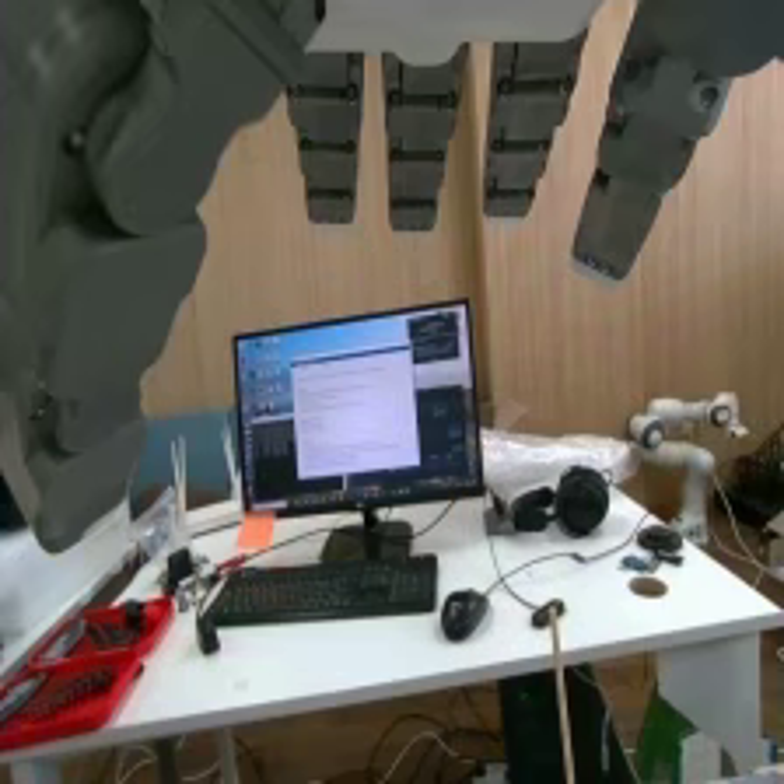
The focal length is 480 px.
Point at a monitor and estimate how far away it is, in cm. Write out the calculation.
Position in the image: (358, 411)
Edges: (239, 444), (476, 422)
Size in the image = √((476 − 239)² + (444 − 422)²) = 238 px
Physical size ≈ 53.6 cm
Depth = focal length × physical size ÷ size in the image = 480 × 53.6 ÷ 238 = 108.1 cm
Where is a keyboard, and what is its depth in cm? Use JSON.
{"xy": [323, 593], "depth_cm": 91.2}
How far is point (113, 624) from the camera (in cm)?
89.8
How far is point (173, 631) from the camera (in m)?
0.890
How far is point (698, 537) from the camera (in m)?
2.604
